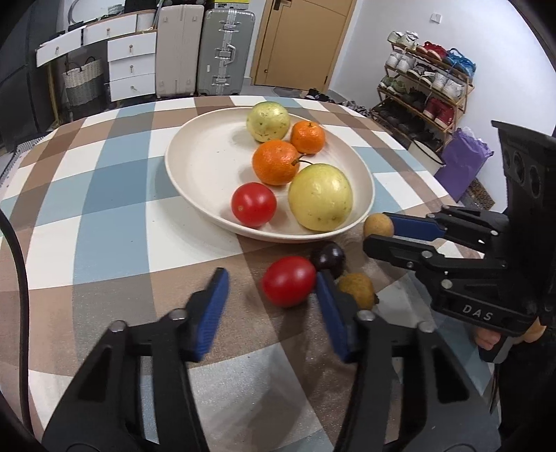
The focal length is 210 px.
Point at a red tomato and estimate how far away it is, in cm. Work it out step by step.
Pixel: (287, 281)
Edges: (265, 294), (315, 268)
Size in pixels = √((315 − 265)² + (294 − 268)²) = 56 px
Actual size ≈ 3.2 cm
Distance from the camera = focal length × actual size / size in pixels = 210 × 3.2 / 56 = 12.0 cm
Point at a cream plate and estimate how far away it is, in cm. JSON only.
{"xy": [195, 163], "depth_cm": 18.8}
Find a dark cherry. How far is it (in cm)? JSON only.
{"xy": [328, 259], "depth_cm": 12.8}
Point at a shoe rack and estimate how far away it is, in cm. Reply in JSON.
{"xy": [426, 90], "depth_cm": 102.2}
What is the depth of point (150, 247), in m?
0.130
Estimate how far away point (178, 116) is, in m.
0.254
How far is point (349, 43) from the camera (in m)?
1.617
